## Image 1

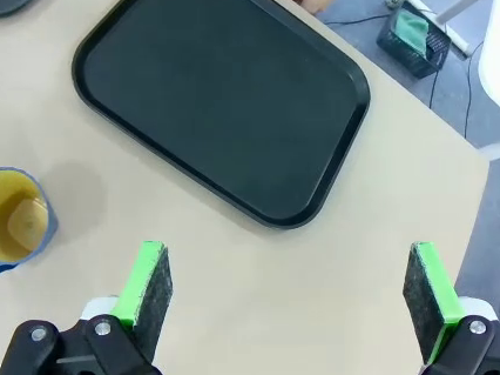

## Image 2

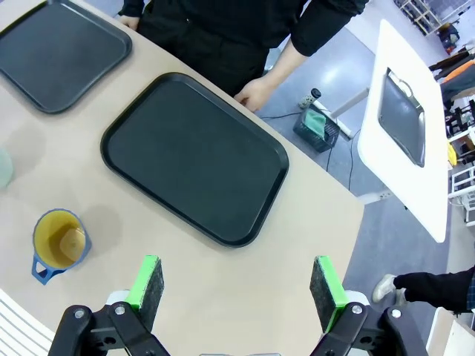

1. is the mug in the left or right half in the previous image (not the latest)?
Left
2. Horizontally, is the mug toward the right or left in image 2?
Left
